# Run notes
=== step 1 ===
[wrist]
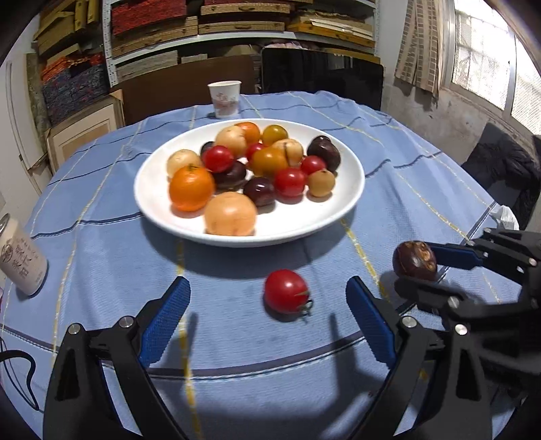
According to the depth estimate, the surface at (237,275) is 15.8 cm from the camera.
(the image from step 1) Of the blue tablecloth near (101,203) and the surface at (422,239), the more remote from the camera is the blue tablecloth near (101,203).
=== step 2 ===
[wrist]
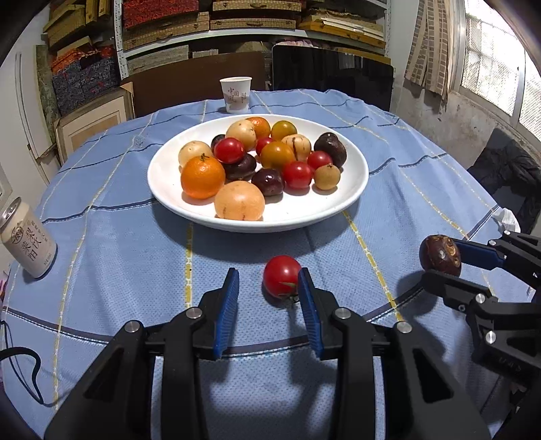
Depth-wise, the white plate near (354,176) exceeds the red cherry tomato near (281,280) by 8.1 cm.
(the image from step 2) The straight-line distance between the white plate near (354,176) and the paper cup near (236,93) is 33.4 cm.
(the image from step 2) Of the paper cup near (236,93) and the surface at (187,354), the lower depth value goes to the surface at (187,354).
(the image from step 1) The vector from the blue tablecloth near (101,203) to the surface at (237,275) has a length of 22.4 cm.
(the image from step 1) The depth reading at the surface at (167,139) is 35.3 cm.
